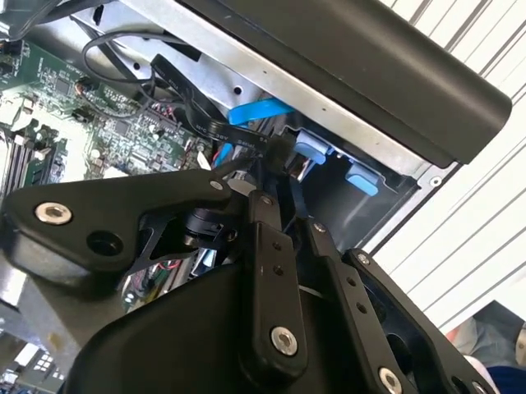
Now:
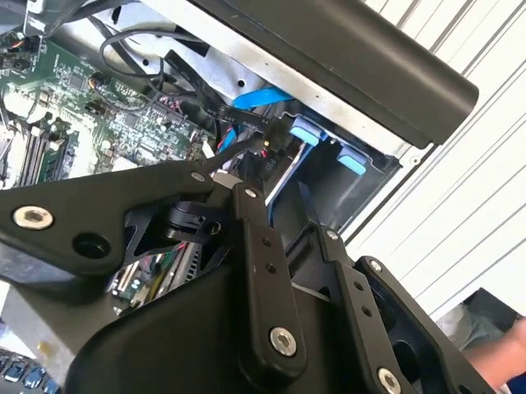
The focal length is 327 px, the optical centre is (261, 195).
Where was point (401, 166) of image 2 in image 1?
[419, 187]
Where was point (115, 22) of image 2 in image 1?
[97, 23]
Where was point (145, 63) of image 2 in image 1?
[136, 67]
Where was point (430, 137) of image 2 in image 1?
[453, 155]
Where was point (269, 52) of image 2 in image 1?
[268, 58]
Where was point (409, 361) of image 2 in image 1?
on the gripper
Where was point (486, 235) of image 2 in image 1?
[499, 247]
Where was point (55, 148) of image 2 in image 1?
[40, 158]
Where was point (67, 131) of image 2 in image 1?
[54, 139]
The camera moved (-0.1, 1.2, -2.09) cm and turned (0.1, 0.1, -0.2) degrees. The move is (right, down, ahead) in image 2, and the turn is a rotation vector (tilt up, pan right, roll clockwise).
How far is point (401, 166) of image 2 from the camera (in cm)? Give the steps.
In image 1: (419, 187)
Lens distortion: small
With the camera's turn undone = (419, 187) rotated by (-0.1, -0.1, 0.2) degrees = (418, 188)
Shift in y = 188 - 166 = 22 px
Pixels from centre = 188 - 195 = -7 px
Depth = (focal length * move down - pixels from centre * move ahead) / shift = (327 * 1.2 - (-7) * (-2.09)) / 22 = (392.4 - 14.63) / 22 = 377.77 / 22 = 17.2 cm
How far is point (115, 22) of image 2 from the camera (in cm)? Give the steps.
In image 1: (97, 23)
Lens distortion: small
With the camera's turn undone = (97, 23) rotated by (-0.1, -0.1, 0.2) degrees = (97, 23)
Shift in x = 97 - 115 = -18 px
Pixels from centre = 97 - 261 = -164 px
Depth = (focal length * move right - pixels from centre * move ahead) / shift = (327 * (-0.1) - (-164) * (-2.09)) / (-18) = (-32.7 - 342.76) / (-18) = -375.46 / (-18) = 20.9 cm
